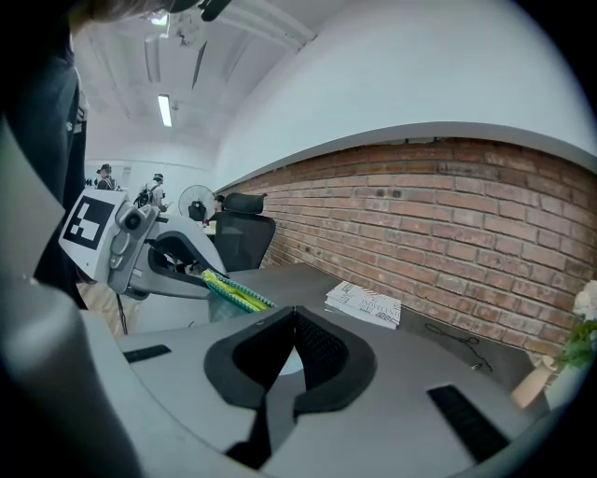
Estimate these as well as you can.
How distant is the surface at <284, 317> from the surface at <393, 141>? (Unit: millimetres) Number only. 749
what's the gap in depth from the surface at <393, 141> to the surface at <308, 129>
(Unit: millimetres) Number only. 230
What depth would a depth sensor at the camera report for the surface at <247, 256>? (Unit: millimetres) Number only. 917
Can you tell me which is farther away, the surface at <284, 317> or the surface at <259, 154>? surface at <259, 154>
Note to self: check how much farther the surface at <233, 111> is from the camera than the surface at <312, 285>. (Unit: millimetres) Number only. 1680
